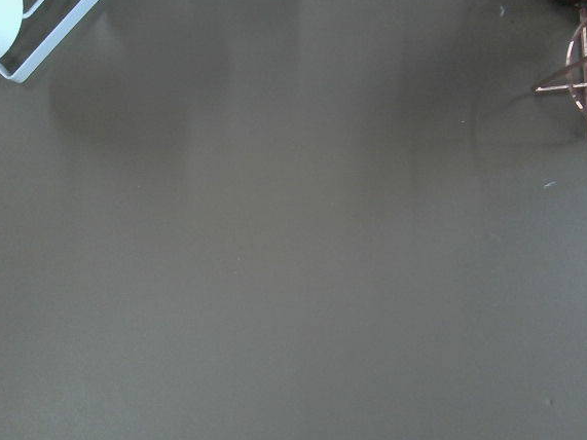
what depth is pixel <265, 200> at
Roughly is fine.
Approx. 38 centimetres.

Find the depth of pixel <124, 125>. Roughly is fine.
Approx. 38 centimetres.

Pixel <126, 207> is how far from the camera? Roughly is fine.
Approx. 38 centimetres.

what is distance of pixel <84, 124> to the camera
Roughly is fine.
Approx. 38 centimetres.

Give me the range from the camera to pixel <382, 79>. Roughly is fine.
Approx. 37 centimetres.

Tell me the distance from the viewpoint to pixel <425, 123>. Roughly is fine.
Approx. 37 centimetres.

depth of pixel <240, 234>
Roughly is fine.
Approx. 38 centimetres.

